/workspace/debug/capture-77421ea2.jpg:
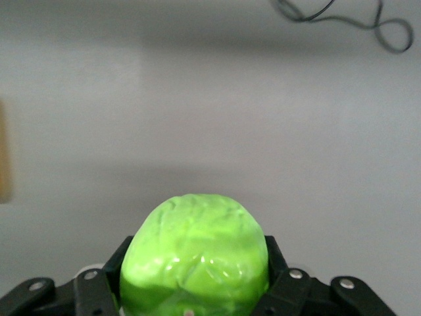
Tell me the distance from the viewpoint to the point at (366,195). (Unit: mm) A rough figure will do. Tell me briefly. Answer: 523 millimeters.
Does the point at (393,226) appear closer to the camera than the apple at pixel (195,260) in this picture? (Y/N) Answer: N
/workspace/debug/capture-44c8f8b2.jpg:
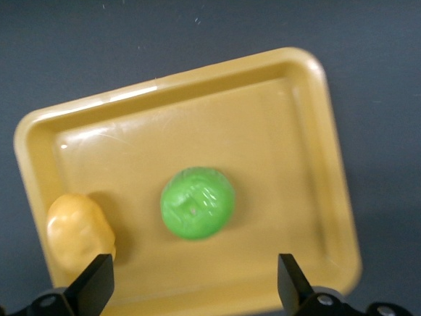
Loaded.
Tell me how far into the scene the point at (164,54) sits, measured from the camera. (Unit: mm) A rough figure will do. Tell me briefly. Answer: Estimated at 309 millimeters.
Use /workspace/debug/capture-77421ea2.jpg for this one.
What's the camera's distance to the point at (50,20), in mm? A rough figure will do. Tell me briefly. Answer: Close to 519 millimeters.
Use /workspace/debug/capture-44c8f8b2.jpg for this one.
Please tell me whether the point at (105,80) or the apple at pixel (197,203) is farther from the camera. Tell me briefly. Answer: The point at (105,80) is further away.
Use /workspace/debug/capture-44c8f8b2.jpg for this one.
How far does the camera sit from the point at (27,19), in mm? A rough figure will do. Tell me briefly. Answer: Somewhere near 311 millimeters.
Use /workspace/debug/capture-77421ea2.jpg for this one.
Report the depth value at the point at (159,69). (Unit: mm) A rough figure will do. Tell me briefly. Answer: Approximately 516 millimeters.
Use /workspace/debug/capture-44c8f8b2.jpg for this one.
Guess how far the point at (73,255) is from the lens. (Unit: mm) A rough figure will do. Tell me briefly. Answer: It's about 273 millimeters away.
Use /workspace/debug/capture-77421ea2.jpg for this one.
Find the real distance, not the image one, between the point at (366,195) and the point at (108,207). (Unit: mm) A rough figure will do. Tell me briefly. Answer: That's roughly 564 millimeters.
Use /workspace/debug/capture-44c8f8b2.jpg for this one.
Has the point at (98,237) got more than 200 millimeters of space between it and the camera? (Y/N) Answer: Y
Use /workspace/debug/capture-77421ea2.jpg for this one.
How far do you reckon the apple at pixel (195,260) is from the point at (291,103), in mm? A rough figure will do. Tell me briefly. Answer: 452 millimeters
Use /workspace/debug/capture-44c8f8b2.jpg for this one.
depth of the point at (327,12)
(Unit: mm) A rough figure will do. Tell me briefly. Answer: Roughly 302 millimeters.
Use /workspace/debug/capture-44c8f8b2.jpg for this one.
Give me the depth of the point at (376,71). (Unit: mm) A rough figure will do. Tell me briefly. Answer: 304 millimeters, roughly.
